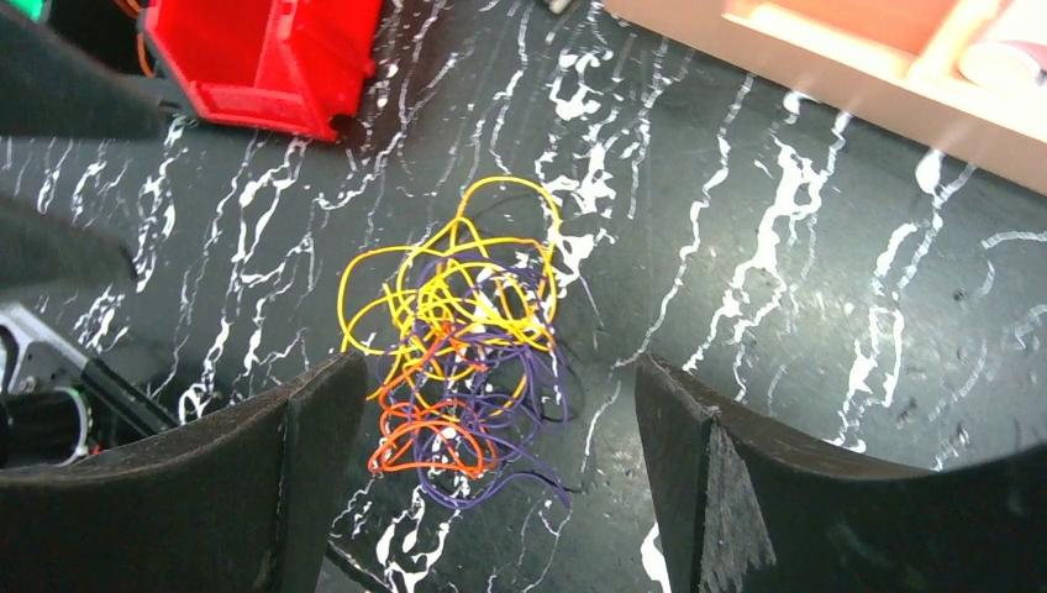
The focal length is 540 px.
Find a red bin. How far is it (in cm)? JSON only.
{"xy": [267, 62], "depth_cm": 39.8}
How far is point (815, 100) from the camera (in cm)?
26.4
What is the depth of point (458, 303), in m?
0.330
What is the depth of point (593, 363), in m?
0.297
